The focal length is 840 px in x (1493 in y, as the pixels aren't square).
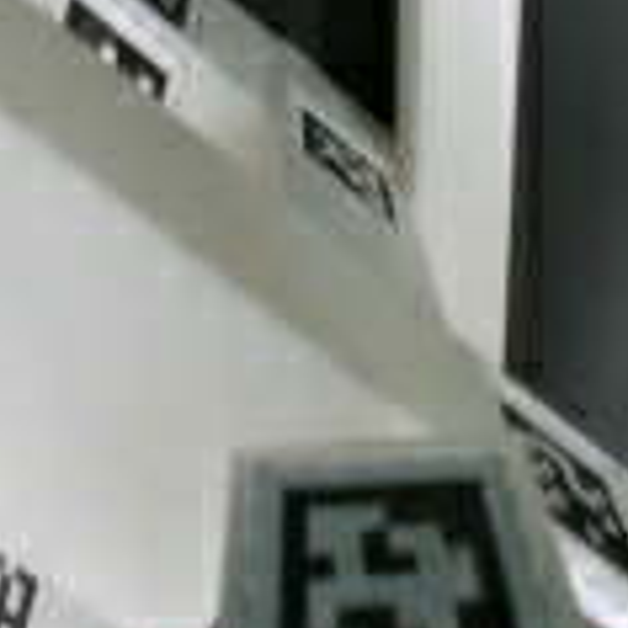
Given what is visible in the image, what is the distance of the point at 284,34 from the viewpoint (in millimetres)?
193

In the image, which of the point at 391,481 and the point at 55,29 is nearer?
the point at 391,481

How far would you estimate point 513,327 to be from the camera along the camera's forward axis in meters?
0.212

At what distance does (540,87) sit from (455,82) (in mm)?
43

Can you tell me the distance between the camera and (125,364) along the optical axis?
0.102m

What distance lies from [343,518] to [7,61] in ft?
0.186

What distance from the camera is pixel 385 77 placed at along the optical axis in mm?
197

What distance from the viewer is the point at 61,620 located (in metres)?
0.193

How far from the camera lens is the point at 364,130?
0.616ft

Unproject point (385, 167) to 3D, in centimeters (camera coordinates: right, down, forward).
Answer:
(1.5, -1.8, 17.9)

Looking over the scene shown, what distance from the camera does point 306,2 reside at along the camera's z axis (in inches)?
7.57

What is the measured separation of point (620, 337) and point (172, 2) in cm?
12.2

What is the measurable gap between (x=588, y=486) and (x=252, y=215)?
5.6 centimetres

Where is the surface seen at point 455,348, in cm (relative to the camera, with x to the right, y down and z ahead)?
(2.2, 0.3, 12.9)

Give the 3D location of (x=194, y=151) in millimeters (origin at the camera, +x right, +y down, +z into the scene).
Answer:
(-17, -13, 120)

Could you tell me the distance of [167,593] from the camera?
4.33 inches

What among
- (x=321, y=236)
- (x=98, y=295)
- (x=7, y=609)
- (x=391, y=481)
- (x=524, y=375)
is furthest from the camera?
(x=524, y=375)

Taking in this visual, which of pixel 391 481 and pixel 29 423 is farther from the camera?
pixel 29 423

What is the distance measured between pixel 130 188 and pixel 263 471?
0.032 m

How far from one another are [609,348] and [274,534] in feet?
0.529

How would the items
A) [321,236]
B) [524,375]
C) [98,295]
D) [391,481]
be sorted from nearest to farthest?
1. [391,481]
2. [98,295]
3. [321,236]
4. [524,375]

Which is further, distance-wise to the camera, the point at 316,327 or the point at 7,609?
the point at 7,609

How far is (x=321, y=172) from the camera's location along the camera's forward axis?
0.153 metres
